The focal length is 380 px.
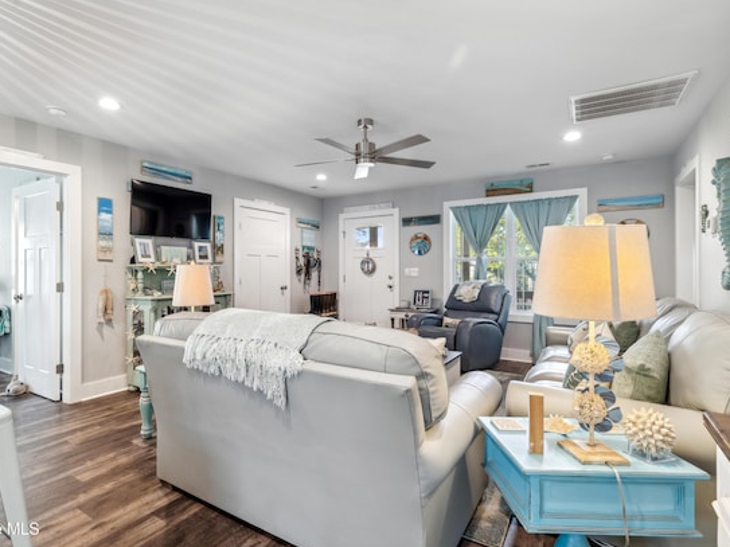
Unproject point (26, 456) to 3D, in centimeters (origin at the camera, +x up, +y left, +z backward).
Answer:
(-118, 219, -239)

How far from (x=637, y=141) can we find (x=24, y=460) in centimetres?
571

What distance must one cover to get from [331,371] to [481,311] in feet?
12.9

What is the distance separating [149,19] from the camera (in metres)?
1.86

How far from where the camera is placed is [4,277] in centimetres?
446

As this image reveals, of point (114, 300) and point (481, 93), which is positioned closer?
point (481, 93)

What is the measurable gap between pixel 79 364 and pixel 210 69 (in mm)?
2903

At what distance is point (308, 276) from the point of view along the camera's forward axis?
6546mm

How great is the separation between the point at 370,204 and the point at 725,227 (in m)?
4.57

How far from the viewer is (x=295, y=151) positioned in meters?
4.10

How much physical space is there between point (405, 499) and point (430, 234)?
4.90 metres

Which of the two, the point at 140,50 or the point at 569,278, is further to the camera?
the point at 140,50

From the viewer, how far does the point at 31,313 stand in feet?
12.2

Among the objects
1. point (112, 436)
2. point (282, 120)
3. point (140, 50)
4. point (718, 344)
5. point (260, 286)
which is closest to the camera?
point (718, 344)

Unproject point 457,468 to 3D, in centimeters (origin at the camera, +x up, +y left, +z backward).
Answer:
(-79, -37, -159)

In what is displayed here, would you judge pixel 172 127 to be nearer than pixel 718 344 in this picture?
No

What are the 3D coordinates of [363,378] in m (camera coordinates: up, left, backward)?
(-0.35, 0.01, -1.30)

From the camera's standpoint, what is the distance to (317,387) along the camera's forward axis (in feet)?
4.56

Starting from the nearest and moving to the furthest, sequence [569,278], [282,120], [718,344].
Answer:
[569,278] → [718,344] → [282,120]

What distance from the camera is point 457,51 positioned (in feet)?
7.35

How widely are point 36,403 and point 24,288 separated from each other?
4.05 ft

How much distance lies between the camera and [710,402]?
1480 mm

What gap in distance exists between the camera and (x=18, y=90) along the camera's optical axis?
2.56 meters
